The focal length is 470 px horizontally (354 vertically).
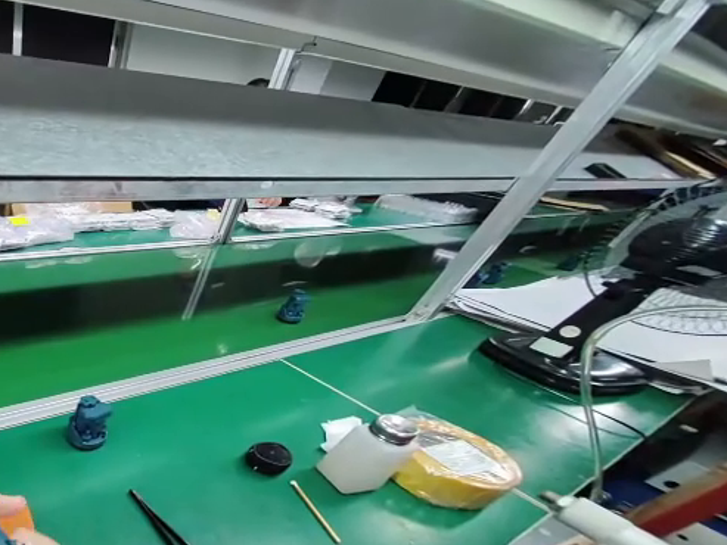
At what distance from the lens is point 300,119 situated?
2.817 feet

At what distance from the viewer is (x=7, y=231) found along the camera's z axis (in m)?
0.994

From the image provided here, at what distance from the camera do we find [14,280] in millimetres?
1411

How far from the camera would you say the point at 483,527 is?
62.4 cm

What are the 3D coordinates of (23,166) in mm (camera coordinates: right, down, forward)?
(-276, -147, 380)

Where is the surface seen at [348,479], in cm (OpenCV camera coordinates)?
(0.2, 30.4, 56.9)

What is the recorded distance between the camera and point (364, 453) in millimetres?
556

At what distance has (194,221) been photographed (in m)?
1.485

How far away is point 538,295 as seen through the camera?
1.534 meters

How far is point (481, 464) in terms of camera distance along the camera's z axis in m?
0.665

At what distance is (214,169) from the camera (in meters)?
0.586
